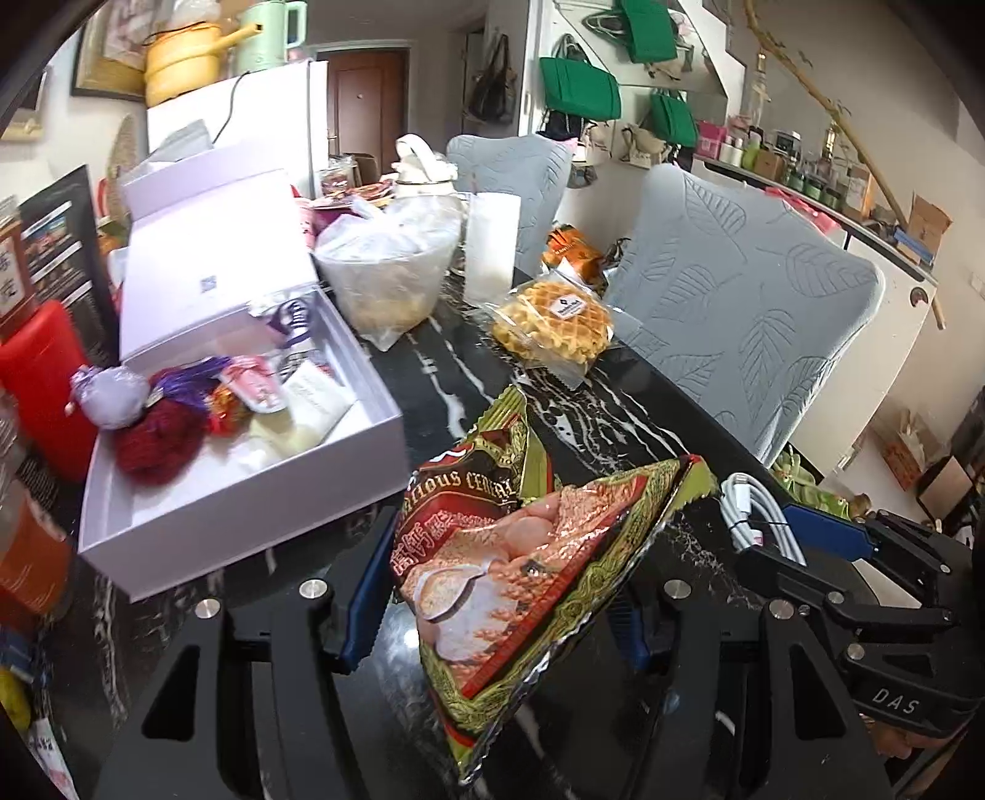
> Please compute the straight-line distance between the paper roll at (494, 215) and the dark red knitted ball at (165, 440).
Roughly 35.5 centimeters in a straight line.
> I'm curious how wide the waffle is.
Roughly 10.5 centimeters.
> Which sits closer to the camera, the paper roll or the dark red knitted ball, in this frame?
Pretty sure it's the dark red knitted ball.
